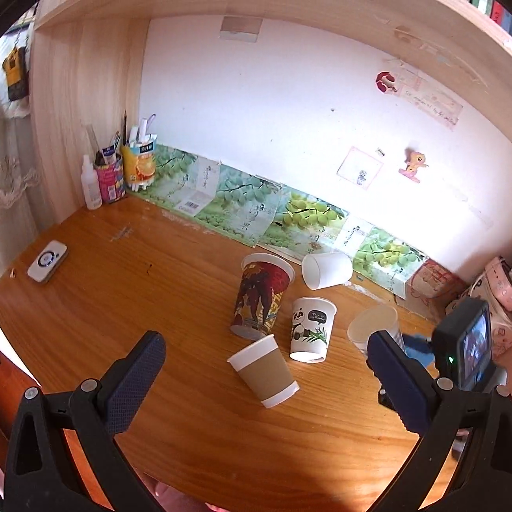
1. If this photo were rotated a full 360 degrees, would the plain white cup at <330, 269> end up to the right or left of the white bottle at <89, 175>?
A) right B) left
A
2. If the image is given a quarter turn clockwise, would the plain white cup end up above or below the white bottle at <89, 175>?
A) below B) above
A
